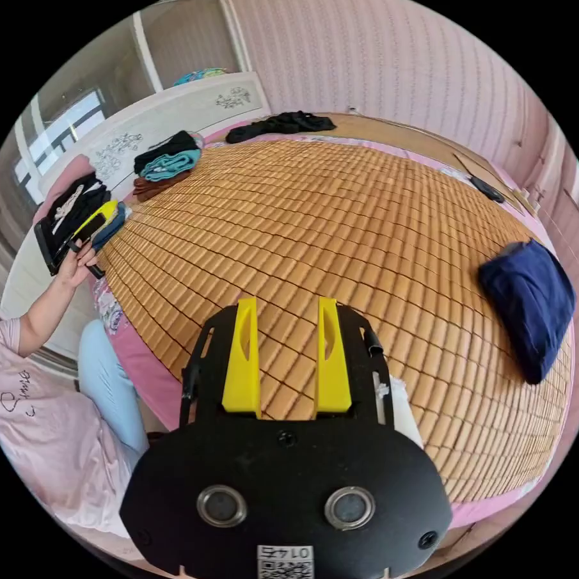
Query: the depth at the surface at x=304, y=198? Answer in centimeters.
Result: 35.8 centimeters
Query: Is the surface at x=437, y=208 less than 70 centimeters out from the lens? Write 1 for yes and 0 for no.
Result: 1
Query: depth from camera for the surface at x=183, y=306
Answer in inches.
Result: 10.0 inches
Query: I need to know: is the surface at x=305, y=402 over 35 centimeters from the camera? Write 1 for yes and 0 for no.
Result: 0
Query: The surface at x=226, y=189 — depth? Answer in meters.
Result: 0.448 meters
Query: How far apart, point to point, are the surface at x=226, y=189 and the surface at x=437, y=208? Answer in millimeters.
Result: 543 millimeters
